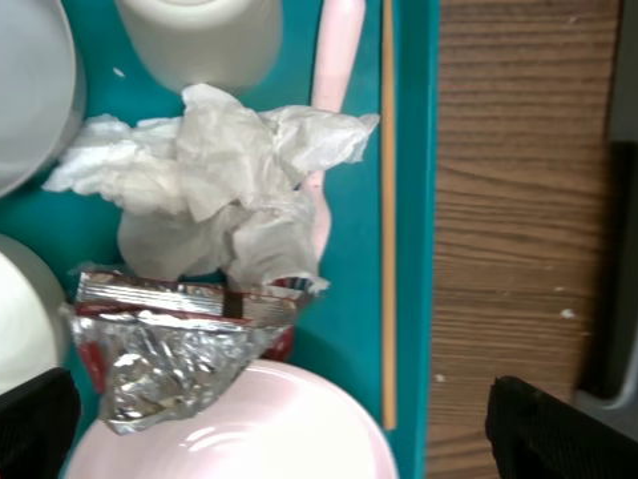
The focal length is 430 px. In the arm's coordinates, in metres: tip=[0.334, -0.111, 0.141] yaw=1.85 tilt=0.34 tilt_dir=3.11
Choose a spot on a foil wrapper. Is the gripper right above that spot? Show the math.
Foil wrapper: at (169, 337)
Going straight down, the gripper lands at: (258, 287)
Error right in the image ≈ -0.039 m
Error up in the image ≈ -0.022 m
Image right, in the arm's axes = (cos(yaw), sin(yaw)) = (cos(1.85), sin(1.85)) = (-0.276, 0.961)
Image up, in the arm's axes = (-sin(yaw), cos(yaw)) = (-0.961, -0.276)
Move = error right × image right + error up × image up = -0.039 × (-0.276, 0.961) + (-0.022) × (-0.961, -0.276) = (0.032, -0.031) m
New position = tip + move = (0.334, -0.111) + (0.032, -0.031) = (0.366, -0.142) m
Length of the move = √(0.032² + (-0.031)²) = 0.045 m
Lined up (within 0.02 m)? 0.045 ≥ 0.02, so no
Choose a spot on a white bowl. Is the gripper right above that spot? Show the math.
White bowl: at (285, 427)
Going straight down, the gripper lands at: (258, 287)
Error right in the image ≈ 0.018 m
Error up in the image ≈ -0.096 m
Image right, in the arm's axes = (cos(yaw), sin(yaw)) = (cos(1.85), sin(1.85)) = (-0.276, 0.961)
Image up, in the arm's axes = (-sin(yaw), cos(yaw)) = (-0.961, -0.276)
Move = error right × image right + error up × image up = 0.018 × (-0.276, 0.961) + (-0.096) × (-0.961, -0.276) = (0.087, 0.044) m
New position = tip + move = (0.334, -0.111) + (0.087, 0.044) = (0.421, -0.067) m
Length of the move = √(0.087² + 0.044²) = 0.097 m
Lined up (within 0.02 m)? 0.097 ≥ 0.02, so no
